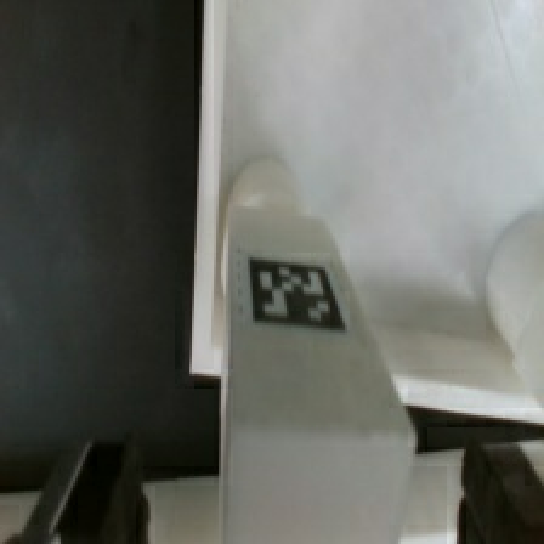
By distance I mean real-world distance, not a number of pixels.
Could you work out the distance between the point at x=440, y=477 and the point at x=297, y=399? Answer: 0.146 m.
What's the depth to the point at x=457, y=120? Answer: 0.154 m.
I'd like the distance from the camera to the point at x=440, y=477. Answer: 0.181 m.
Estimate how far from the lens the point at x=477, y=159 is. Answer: 0.158 m.
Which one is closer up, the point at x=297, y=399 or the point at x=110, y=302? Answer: The point at x=297, y=399.
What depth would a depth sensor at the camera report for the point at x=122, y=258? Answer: 0.157 m.
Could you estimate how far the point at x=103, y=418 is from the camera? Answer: 0.174 m.
